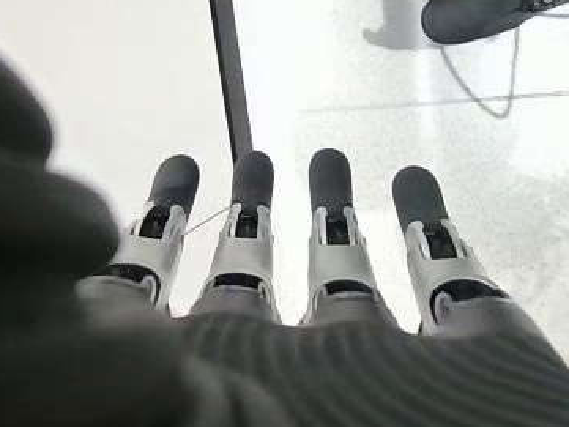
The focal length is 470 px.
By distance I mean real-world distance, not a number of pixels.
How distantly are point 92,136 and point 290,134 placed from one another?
28.5 cm

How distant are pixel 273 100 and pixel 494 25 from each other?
26.5 centimetres

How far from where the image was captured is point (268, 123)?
62.0 centimetres

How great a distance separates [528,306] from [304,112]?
14.29 inches

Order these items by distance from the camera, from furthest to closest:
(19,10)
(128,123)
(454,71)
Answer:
(454,71)
(128,123)
(19,10)

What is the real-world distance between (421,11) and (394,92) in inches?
3.67

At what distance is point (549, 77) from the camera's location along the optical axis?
518 mm

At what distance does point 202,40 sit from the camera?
1.696 ft

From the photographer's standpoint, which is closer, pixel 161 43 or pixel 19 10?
pixel 19 10

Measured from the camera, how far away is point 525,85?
0.527 metres

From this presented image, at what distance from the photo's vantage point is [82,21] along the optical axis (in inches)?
14.87

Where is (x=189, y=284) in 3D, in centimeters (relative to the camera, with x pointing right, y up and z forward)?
(-10.4, -7.7, 51.4)

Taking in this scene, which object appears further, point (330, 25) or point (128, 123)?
point (330, 25)

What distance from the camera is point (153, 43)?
450mm

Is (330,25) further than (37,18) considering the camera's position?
Yes

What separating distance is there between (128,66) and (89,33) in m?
0.049

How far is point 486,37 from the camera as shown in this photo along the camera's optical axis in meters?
0.517

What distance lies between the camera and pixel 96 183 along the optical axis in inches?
15.78

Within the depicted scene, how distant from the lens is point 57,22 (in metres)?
0.357

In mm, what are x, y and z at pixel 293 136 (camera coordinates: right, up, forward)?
(12, 103, 616)

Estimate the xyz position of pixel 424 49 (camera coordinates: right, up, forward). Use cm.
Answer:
(16.1, 18.9, 53.9)

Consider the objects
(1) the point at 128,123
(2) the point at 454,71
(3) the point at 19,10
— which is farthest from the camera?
(2) the point at 454,71

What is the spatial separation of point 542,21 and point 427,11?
11.8cm
